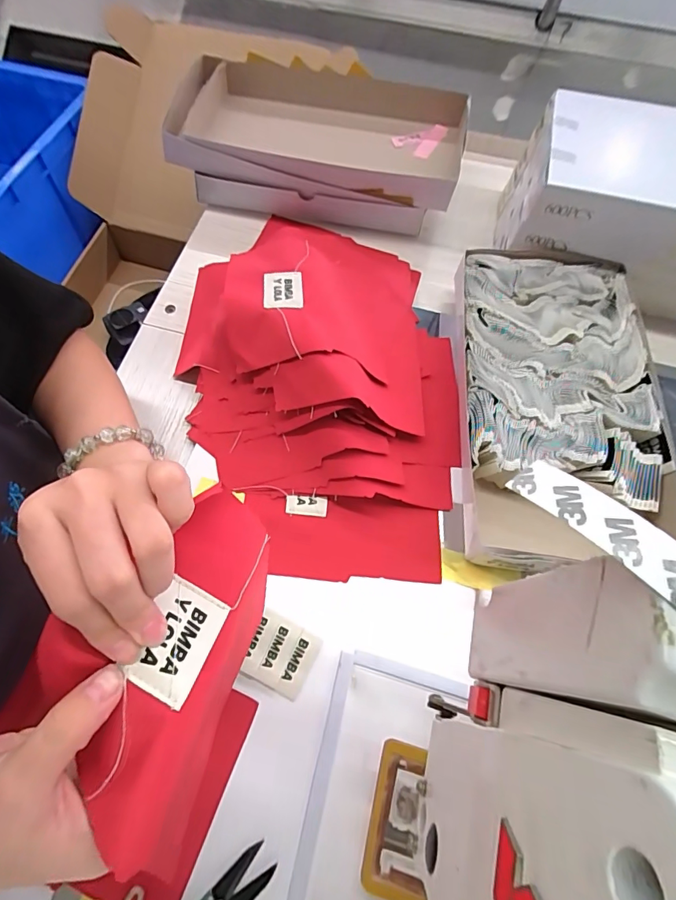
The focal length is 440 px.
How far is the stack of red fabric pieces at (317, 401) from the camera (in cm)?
39.8
